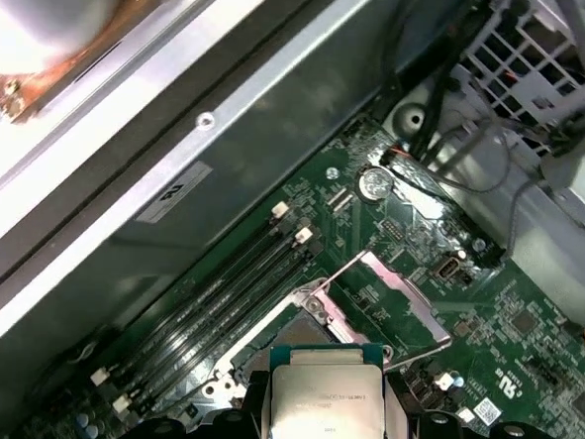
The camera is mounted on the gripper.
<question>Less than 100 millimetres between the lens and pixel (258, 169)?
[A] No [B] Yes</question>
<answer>[A]</answer>
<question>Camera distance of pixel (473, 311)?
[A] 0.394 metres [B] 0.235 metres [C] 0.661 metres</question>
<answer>[B]</answer>
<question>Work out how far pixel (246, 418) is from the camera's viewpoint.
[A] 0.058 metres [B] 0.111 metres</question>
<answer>[B]</answer>
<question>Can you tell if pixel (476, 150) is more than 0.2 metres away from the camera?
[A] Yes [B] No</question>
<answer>[A]</answer>
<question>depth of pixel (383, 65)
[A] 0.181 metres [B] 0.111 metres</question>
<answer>[A]</answer>
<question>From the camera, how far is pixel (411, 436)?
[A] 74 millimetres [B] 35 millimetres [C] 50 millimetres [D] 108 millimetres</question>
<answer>[D]</answer>
